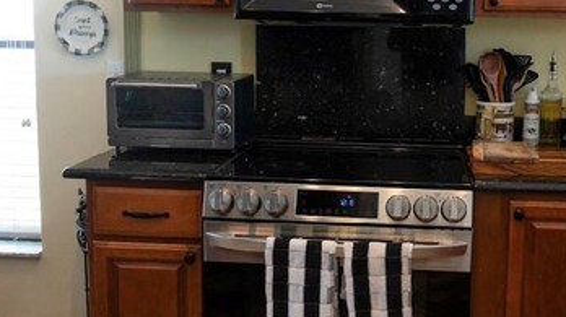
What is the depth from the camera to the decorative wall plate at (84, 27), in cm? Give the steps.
Opposite edges: (81, 0), (81, 56)
Actual span parallel to the image plane ≈ 21.5 cm
Span in the image = 56 - 0 = 56 px
Focal length ≈ 740 px
Distance = focal length * actual span / span in the image = 740 * 21.5 / 56 = 284.1 cm
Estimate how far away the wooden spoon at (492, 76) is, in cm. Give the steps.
Opposite edges: (489, 50), (499, 102)
Actual span parallel to the image plane ≈ 18.9 cm
Span in the image = sqrt((499 - 489)^2 + (102 - 50)^2) = 53 px
Distance = focal length * actual span / span in the image = 740 * 18.9 / 53 = 263.9 cm
